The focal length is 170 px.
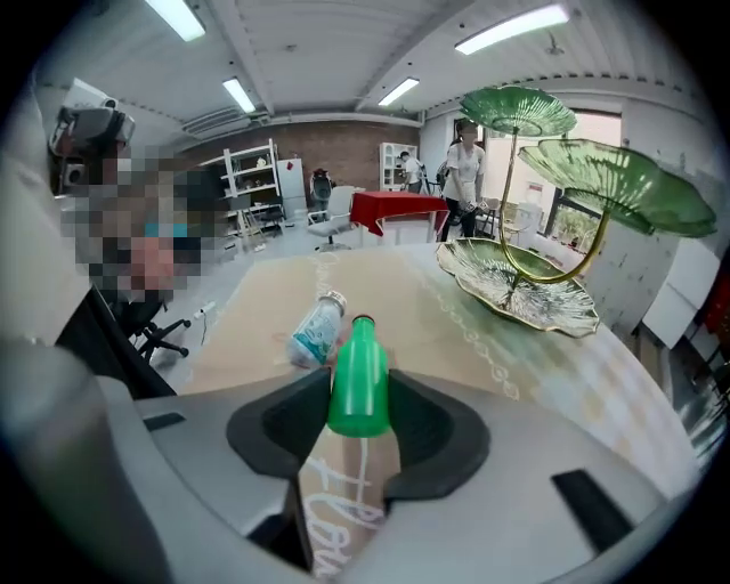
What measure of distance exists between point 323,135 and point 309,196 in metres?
1.59

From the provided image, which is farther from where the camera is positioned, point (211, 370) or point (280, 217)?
point (280, 217)

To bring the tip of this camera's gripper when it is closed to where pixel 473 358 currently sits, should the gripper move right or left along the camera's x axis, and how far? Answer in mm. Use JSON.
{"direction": "right", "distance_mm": 117}

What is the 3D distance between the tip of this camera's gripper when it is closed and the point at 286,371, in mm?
77

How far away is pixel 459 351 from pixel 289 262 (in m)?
0.33

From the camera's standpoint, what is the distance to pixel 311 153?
3.49 meters

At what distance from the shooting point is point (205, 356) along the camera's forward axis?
0.490 feet

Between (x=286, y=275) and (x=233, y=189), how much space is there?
4341 mm

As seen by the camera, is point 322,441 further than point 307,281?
No

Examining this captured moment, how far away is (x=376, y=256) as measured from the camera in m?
0.35

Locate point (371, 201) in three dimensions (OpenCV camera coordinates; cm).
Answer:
(7.6, -70.8, 132.1)

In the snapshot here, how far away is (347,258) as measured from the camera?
34.7cm

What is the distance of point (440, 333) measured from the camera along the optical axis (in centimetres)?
17.7

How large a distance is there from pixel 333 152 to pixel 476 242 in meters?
4.76

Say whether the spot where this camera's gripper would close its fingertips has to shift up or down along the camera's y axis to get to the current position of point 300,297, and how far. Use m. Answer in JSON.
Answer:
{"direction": "up", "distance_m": 0.040}

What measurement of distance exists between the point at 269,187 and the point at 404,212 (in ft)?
11.60

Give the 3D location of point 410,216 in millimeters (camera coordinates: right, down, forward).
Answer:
(414, -622, 1400)

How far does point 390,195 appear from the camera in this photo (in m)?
1.37

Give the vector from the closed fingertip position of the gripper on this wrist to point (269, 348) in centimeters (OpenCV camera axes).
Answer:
(-9.1, 1.1, 6.0)

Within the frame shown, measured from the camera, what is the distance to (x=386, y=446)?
3.69 inches

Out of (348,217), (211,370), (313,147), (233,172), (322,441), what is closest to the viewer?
(322,441)

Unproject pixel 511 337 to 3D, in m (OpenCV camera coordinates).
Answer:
(0.174, 0.057, 0.160)

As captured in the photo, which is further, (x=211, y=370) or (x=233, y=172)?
(x=233, y=172)

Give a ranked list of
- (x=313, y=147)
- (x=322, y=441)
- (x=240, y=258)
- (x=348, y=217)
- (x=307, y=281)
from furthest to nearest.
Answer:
(x=313, y=147)
(x=240, y=258)
(x=348, y=217)
(x=307, y=281)
(x=322, y=441)

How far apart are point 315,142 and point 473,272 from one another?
485.9cm

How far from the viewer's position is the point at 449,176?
1.43m

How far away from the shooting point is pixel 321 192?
302.8 centimetres
